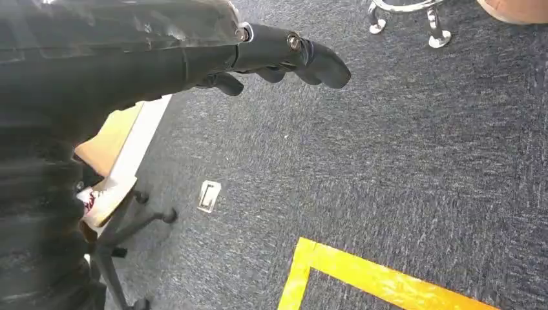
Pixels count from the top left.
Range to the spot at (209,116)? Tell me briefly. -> I'd estimate 44.3 inches.
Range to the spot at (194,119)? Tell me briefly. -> I'd estimate 47.2 inches.
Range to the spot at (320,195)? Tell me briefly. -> I'd estimate 25.8 inches.
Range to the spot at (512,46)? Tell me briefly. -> I'd estimate 20.3 inches.
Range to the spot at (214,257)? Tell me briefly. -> I'd estimate 32.4 inches.
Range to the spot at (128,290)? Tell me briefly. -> I'd estimate 42.2 inches.
